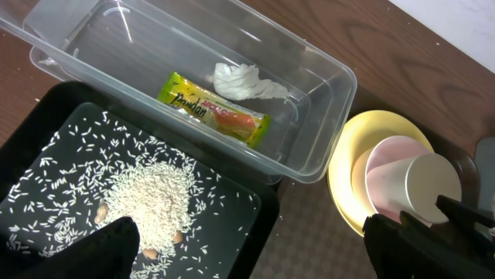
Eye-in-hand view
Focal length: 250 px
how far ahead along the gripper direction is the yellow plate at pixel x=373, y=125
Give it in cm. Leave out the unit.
26.8
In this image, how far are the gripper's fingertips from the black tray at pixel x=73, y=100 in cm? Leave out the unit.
28.1
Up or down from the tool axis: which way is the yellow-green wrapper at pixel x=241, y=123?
down
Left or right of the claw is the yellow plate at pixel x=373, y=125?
right
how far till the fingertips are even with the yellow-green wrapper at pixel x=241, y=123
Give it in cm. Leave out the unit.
21.6
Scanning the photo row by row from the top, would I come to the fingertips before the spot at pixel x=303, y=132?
no
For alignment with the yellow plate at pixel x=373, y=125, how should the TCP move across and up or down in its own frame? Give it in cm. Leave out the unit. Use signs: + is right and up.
(18.2, -7.0)
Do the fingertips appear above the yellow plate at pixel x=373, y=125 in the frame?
no
